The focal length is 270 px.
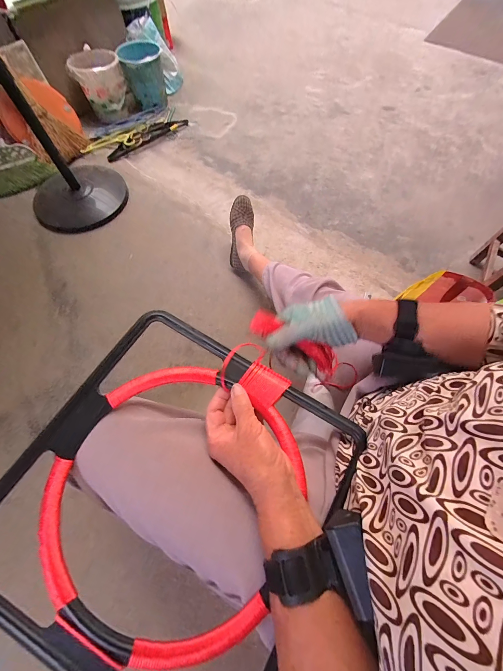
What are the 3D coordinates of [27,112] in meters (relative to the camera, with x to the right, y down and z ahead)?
(-0.731, -0.725, 0.888)

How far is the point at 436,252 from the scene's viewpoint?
1.062 metres

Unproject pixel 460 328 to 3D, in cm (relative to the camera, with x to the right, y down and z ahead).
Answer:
(25.1, -0.8, 32.7)

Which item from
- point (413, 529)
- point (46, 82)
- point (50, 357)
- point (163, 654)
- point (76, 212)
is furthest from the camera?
point (46, 82)

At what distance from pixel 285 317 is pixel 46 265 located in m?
1.085

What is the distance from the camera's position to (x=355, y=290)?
994 mm

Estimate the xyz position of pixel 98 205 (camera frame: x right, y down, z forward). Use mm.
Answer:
(-824, -698, 1464)

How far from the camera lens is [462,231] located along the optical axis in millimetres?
1065

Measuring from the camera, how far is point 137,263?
3.409ft

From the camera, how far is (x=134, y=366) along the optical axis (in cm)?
90.6

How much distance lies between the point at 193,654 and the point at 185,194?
1.307 m

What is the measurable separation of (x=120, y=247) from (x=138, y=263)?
3.96 inches

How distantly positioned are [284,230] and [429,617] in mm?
1122

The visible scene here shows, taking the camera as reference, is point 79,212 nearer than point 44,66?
Yes

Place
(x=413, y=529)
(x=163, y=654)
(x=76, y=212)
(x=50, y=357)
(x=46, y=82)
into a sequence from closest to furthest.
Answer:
(x=413, y=529) → (x=163, y=654) → (x=50, y=357) → (x=76, y=212) → (x=46, y=82)

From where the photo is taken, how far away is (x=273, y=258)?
106.1 centimetres

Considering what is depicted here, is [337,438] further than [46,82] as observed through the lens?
No

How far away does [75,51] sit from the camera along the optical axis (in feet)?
4.276

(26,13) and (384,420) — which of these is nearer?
(384,420)

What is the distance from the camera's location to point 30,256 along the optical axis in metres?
1.050

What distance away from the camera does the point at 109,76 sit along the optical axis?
1.273 meters

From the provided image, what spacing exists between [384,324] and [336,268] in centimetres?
74.7

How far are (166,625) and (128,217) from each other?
4.195 feet
